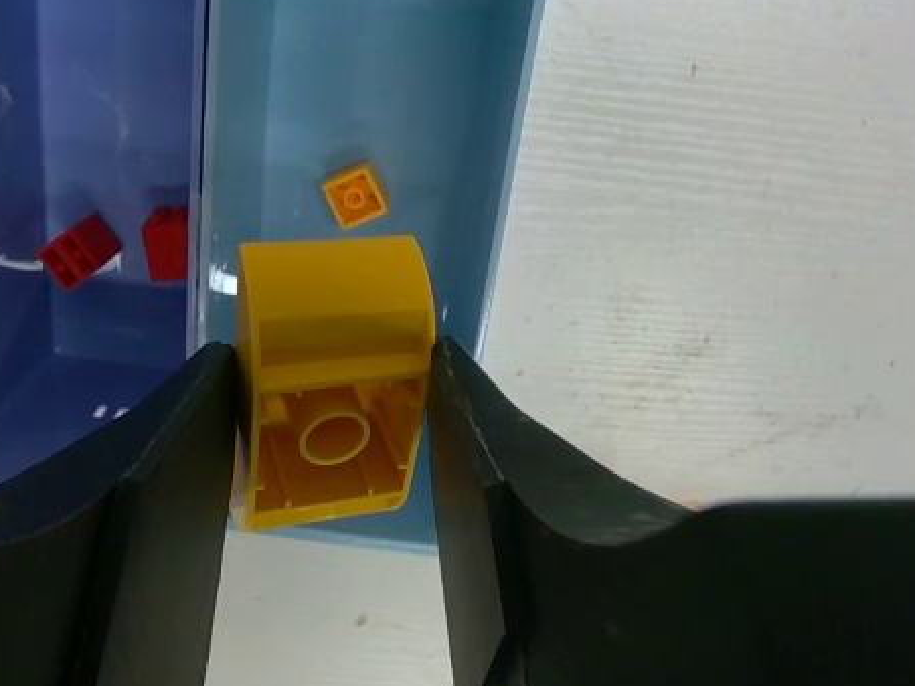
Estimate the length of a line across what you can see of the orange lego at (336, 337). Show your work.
Real size ≈ 5.1 cm
Endpoints: (332, 241), (345, 514)
Size in the image = sqrt((345 - 332)^2 + (514 - 241)^2) = 273 px
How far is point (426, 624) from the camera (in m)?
0.33
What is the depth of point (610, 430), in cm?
29.0
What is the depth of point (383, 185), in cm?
26.1
